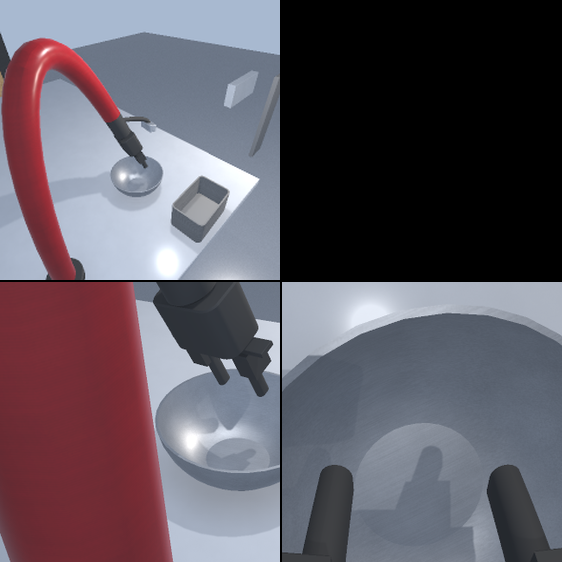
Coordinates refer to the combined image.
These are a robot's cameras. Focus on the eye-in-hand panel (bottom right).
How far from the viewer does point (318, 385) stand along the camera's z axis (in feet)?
0.460

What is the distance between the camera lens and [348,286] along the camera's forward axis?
17.5 cm

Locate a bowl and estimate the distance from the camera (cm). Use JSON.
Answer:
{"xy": [432, 460], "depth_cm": 19.7}

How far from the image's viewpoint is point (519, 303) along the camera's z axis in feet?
0.645

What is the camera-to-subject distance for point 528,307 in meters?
0.198
